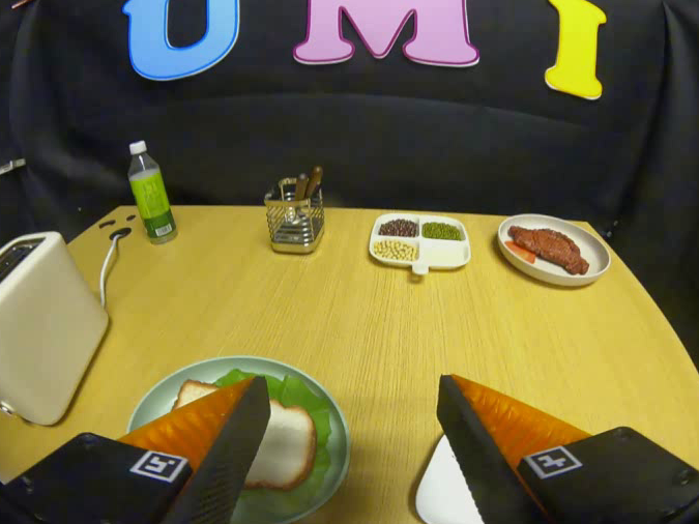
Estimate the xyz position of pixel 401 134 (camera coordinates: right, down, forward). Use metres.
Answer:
(0.099, -0.284, 0.611)

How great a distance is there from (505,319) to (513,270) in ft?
0.380

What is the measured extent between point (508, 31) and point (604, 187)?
18.48 inches

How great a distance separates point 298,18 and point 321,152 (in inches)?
12.85

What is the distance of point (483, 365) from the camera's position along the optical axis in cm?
31.9

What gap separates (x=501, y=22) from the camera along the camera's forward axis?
43.6 centimetres

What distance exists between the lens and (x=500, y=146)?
60.3 centimetres

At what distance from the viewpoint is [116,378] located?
29.8 centimetres

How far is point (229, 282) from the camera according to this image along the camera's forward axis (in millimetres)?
465

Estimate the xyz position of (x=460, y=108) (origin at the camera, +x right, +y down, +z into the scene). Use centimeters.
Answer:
(21.1, -33.7, 56.3)

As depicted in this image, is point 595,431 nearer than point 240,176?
Yes

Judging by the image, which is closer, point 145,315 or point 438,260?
point 145,315

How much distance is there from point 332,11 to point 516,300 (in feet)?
2.095

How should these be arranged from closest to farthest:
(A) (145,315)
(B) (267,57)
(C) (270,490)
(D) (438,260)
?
(C) (270,490), (A) (145,315), (D) (438,260), (B) (267,57)

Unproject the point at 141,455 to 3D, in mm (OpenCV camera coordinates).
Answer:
(-59, 63, 67)

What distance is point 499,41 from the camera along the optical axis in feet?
1.526

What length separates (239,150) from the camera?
0.659 metres

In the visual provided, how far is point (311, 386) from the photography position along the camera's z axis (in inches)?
11.17

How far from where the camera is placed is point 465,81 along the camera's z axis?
0.528 m

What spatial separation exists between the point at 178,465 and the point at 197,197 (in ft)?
2.557

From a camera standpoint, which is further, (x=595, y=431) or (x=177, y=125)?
(x=177, y=125)

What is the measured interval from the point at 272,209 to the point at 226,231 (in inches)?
5.98

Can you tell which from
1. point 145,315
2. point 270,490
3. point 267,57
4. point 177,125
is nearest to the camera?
point 270,490
